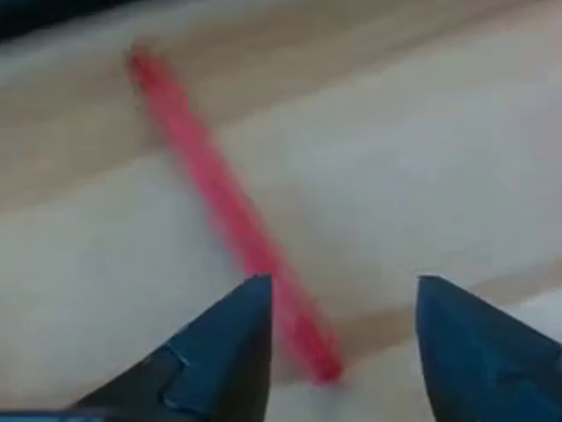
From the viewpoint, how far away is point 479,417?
0.08 meters

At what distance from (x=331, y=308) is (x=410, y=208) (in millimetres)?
30

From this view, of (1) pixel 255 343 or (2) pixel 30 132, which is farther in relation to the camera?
(2) pixel 30 132

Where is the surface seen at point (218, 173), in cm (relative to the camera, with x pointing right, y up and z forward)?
(-1.4, 0.9, 13.2)

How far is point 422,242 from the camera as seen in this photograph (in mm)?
129

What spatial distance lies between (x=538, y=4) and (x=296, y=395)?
112mm

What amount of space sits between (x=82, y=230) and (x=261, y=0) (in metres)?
0.07

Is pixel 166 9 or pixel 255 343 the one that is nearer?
pixel 255 343

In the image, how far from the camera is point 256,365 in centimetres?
8.6

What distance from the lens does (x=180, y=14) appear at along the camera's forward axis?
13.9 cm

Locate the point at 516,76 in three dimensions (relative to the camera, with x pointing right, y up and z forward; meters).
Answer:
(0.058, 0.033, 0.134)

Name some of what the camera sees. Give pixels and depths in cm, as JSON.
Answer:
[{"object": "thin red crayon-like stick", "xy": [232, 203], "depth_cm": 13.1}]

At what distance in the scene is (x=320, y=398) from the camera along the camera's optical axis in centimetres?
12.4

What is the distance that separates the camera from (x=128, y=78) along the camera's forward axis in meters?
0.14

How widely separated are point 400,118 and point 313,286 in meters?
0.04

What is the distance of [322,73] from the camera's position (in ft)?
0.45

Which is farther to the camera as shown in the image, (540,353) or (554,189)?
(554,189)

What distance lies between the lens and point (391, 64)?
13.6 cm
